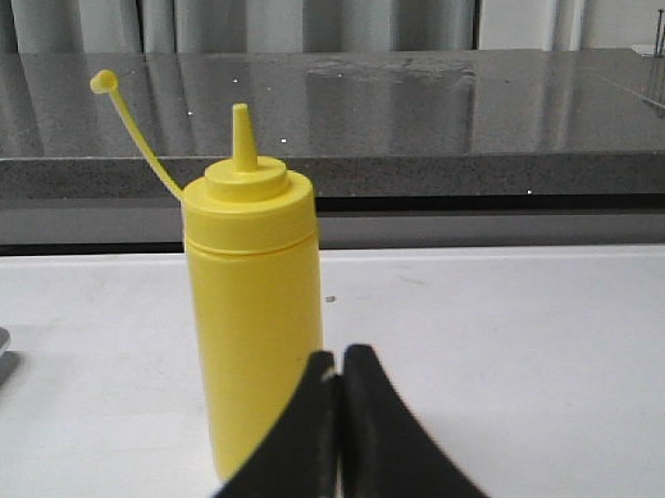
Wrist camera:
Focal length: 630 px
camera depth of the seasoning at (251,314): 11 inches.
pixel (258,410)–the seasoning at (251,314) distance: 2 inches.
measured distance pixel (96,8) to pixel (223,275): 40 inches.
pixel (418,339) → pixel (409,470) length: 15 inches.
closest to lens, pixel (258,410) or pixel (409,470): Pixel (409,470).
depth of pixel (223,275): 11 inches.
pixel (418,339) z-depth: 18 inches.
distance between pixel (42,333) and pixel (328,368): 17 inches.
